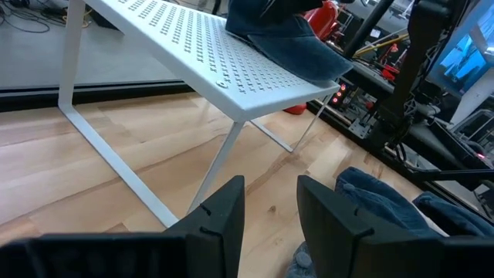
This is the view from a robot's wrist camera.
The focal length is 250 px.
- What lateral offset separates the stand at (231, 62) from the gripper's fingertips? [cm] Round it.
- The lateral offset of the stand at (231, 62) from the gripper fingertips is 3 cm to the left.
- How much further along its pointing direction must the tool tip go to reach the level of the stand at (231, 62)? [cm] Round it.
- To be level with the stand at (231, 62), the gripper must still advance 15 cm.
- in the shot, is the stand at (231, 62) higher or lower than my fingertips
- The stand at (231, 62) is higher in the shot.
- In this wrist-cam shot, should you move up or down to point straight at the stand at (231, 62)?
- As shown by the wrist cam, the gripper reaches the stand at (231, 62) in aim by moving up.
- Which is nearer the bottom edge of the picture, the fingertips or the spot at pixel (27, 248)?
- The spot at pixel (27, 248) is closer to the bottom edge than the fingertips.
